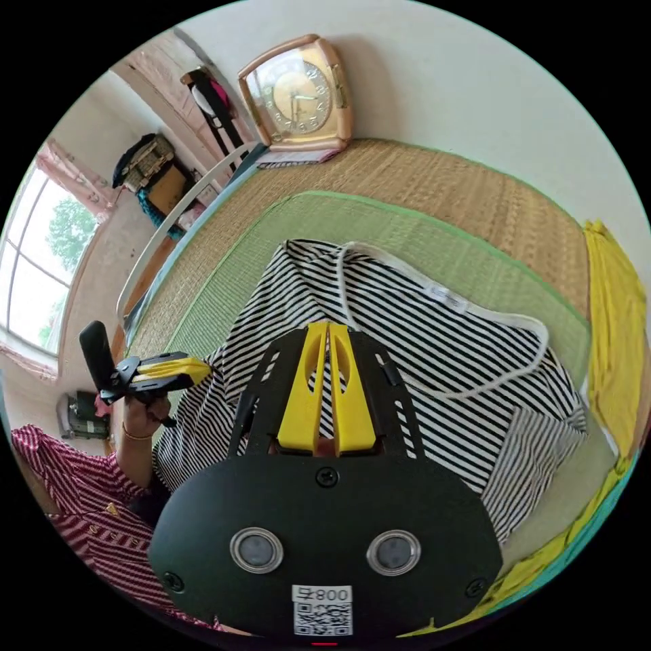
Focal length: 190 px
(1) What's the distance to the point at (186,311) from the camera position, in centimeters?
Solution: I'd say 36.6 centimeters.
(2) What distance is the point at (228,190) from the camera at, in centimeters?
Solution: Roughly 50.1 centimeters.
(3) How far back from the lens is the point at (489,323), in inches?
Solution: I'd say 7.0 inches.
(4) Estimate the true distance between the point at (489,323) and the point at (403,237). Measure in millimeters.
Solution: Around 168 millimeters.
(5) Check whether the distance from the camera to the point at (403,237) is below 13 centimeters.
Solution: no
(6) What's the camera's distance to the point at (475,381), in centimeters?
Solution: Roughly 16.9 centimeters from the viewpoint.
